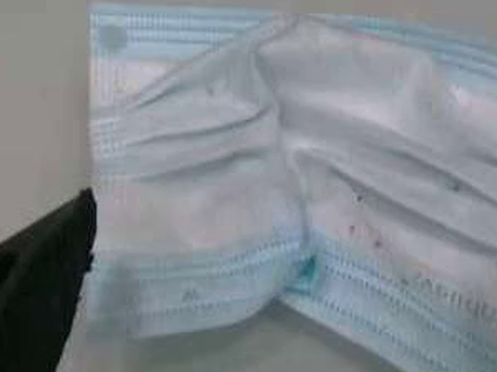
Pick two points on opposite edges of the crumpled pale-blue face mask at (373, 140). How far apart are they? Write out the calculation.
Actual size ~ 8.1 cm
Opposite edges: (325, 326), (404, 26)
Size in the image = sqrt((404 - 325)**2 + (326 - 26)**2) = 310 px
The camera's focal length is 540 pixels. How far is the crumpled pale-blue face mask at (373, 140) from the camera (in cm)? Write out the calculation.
Depth = focal length * actual size / size in the image = 540 * 8.1 / 310 = 14.1 cm
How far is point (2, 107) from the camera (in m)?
0.184
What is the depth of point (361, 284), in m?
0.133
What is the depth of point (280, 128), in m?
0.157
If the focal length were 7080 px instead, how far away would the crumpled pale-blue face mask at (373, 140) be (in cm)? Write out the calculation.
Depth = focal length * actual size / size in the image = 7080 * 8.1 / 310 = 185.0 cm
